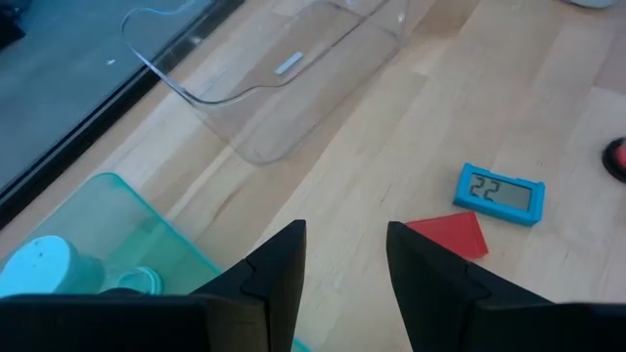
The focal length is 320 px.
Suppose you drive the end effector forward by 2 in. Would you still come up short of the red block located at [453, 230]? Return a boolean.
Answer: True
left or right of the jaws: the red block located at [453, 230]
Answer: right
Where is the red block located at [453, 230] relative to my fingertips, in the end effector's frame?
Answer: Right 3.8 in, down 2.6 in and forward 4.7 in
